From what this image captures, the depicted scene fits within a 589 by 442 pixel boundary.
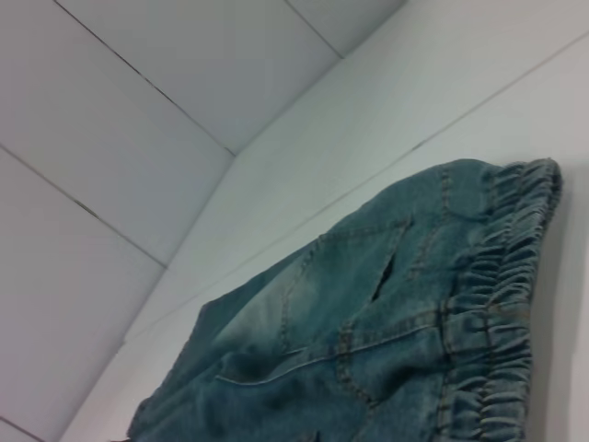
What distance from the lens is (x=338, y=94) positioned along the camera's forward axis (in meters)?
0.965

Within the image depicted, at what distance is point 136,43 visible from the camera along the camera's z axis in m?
1.223

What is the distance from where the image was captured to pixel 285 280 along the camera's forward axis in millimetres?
494

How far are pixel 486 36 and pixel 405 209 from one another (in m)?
0.304

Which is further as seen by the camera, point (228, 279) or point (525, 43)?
point (228, 279)

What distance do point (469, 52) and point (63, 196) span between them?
77.7 cm

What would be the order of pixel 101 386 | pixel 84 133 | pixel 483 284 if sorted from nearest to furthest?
pixel 483 284 < pixel 101 386 < pixel 84 133

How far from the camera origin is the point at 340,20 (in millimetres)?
1079

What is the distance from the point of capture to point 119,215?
1109 millimetres

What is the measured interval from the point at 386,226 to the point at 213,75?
0.916m

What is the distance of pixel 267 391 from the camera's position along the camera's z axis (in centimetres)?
35.6

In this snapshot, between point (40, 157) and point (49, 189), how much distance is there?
0.214ft

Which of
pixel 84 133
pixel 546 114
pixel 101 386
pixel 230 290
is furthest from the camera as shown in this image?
pixel 84 133

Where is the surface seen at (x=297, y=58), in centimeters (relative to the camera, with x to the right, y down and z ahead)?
(-0.5, -34.1, 116.2)

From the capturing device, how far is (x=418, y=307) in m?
0.291

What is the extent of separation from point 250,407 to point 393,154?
1.053ft

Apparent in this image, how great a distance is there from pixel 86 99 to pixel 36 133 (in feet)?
0.462

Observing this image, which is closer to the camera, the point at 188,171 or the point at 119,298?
the point at 119,298

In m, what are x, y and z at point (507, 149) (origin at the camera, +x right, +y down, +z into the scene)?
(0.157, -0.055, 0.423)

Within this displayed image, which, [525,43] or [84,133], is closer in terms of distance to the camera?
[525,43]

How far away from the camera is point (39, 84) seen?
1097 millimetres

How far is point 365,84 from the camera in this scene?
2.848 ft

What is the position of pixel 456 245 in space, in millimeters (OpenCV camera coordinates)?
(89, 13, 318)
